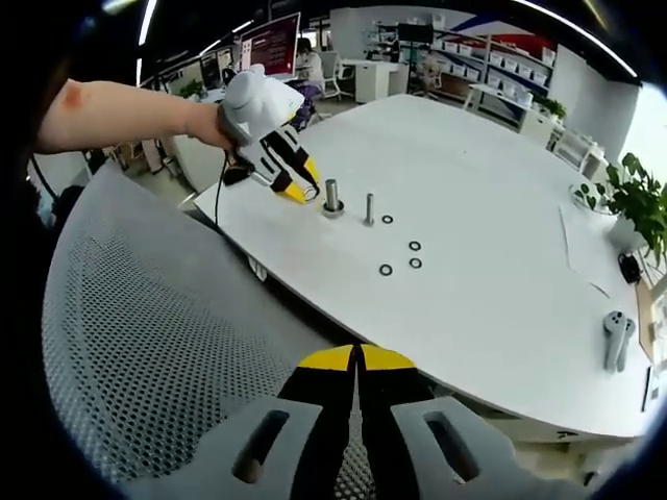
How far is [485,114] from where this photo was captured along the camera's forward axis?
337.0cm

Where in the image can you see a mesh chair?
(156, 344)

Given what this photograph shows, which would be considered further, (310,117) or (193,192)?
(310,117)

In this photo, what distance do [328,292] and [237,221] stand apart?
240 mm

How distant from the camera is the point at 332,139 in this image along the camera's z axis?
0.581 m

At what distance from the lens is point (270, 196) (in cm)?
42.7

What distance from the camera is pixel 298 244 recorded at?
0.346 meters

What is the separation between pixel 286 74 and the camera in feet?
1.713

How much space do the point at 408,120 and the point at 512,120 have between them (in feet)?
15.423

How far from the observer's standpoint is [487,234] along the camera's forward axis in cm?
34.4

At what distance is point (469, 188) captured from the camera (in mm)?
429

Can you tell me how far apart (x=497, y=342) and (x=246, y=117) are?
1.294ft

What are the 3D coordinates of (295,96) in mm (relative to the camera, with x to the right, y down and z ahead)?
(-53, -158, 181)

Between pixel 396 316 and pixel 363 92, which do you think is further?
pixel 363 92

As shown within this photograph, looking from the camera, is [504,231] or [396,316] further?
[504,231]

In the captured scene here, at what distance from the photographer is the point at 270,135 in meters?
0.252

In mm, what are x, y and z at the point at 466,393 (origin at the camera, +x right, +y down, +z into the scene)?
(144, 174, 197)

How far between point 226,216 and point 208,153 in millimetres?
1905
